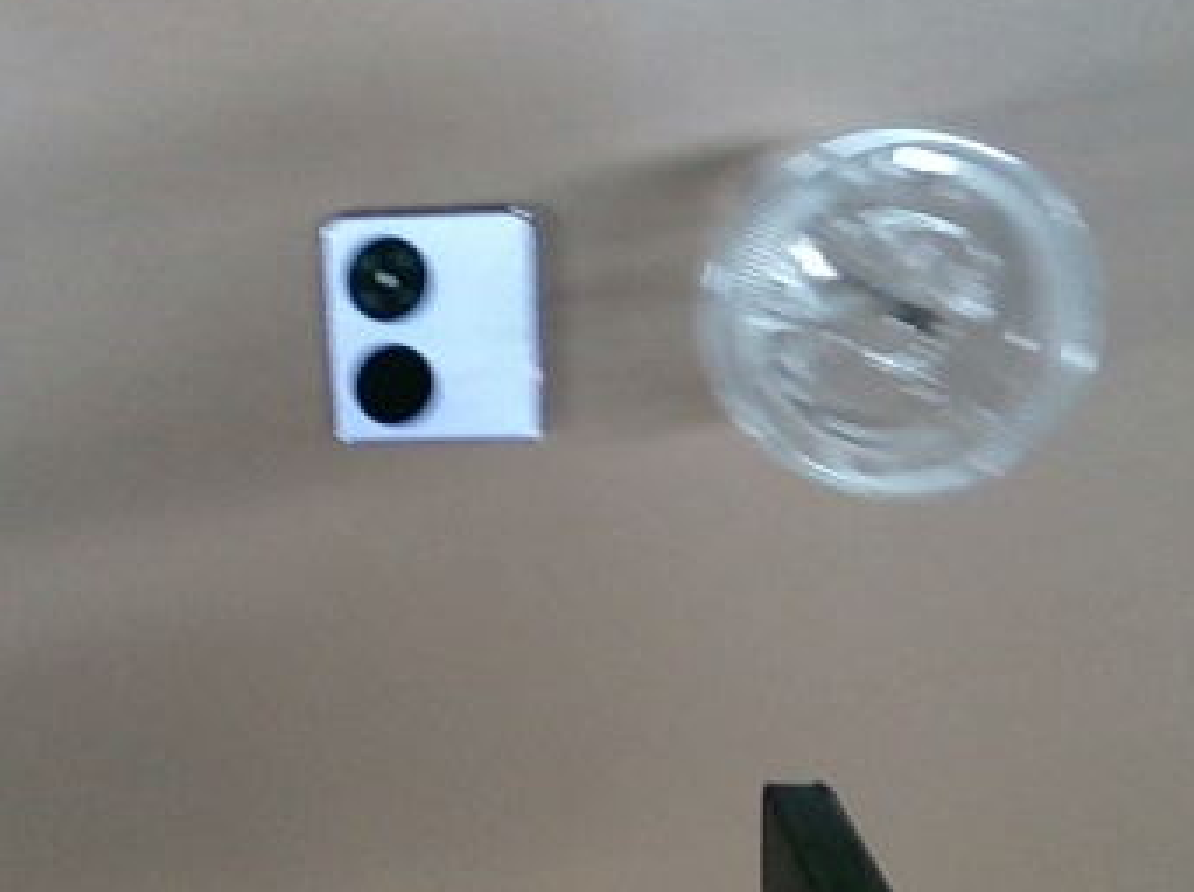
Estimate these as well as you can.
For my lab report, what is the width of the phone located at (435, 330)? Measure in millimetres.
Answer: 78 millimetres wide.
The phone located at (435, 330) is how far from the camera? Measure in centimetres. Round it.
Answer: I'd estimate 49 centimetres.
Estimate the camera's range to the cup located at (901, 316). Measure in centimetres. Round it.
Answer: About 35 centimetres from the camera.
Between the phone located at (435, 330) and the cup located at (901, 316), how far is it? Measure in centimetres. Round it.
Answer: Approximately 19 centimetres.
